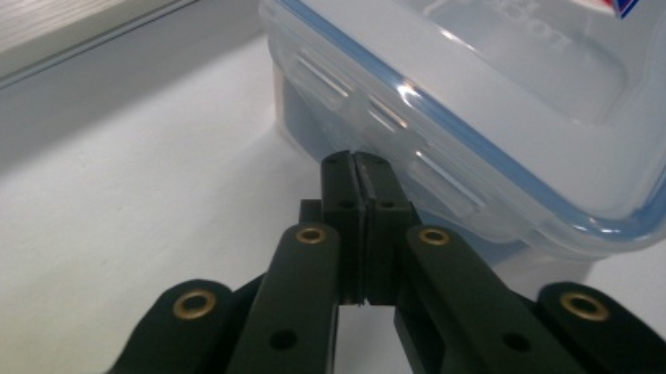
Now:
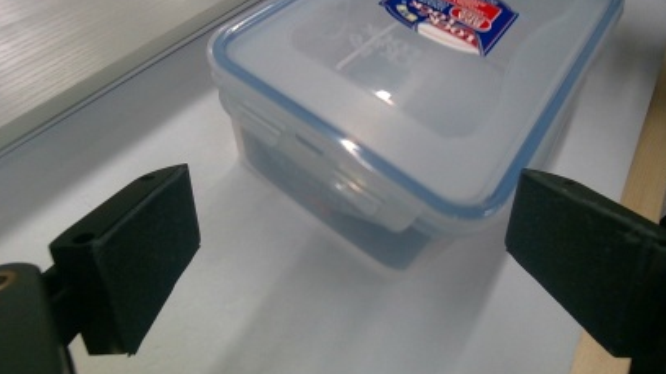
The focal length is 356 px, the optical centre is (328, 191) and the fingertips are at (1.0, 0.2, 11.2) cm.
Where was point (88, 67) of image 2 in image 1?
[104, 0]
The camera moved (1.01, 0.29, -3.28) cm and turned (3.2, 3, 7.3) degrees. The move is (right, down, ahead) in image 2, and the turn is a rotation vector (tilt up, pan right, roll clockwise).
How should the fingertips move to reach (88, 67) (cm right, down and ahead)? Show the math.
Match in image 1: (104, 0)
Lens distortion: small
With the camera's turn undone = (104, 0) rotated by (-3.2, -3, -7.3) degrees = (62, 50)
Parallax in x = 62 - 88 = -26 px
Pixels from centre = 62 - 328 = -266 px
Depth = (focal length * move right - pixels from centre * move ahead) / parallax = (356 * 1.01 - (-266) * (-3.28)) / (-26) = (359.56 - 872.48) / (-26) = -512.92 / (-26) = 19.7 cm
Right of the camera = (x - centre x) * depth / focal length = (88 - 328) * 19.7 / 356 = -13.3 cm
Down from the camera = (y - centre y) * depth / focal length = (67 - 191) * 19.7 / 356 = -6.9 cm
Offset = (right, down, depth) - fingertips = (-13.3, -6.9, 19.7) - (1.0, 0.2, 11.2) = (-14.3, -7.1, 8.5) cm
Between the fingers? no
